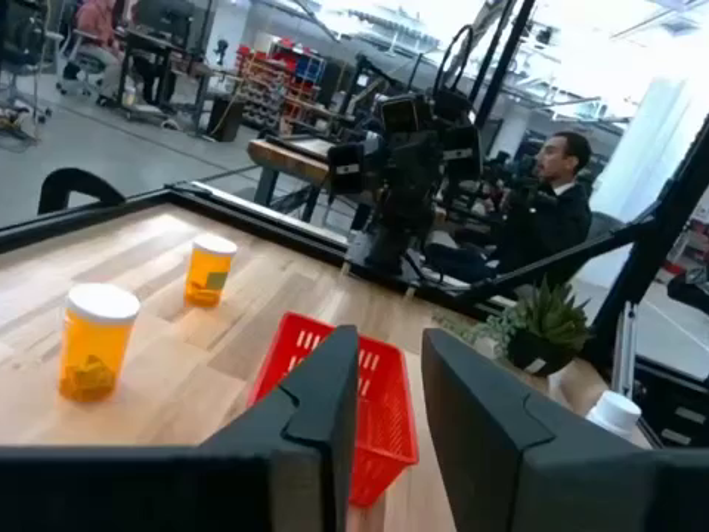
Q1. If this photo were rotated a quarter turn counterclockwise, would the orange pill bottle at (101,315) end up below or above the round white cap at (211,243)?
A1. below

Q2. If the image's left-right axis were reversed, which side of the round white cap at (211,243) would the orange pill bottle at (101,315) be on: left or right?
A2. right

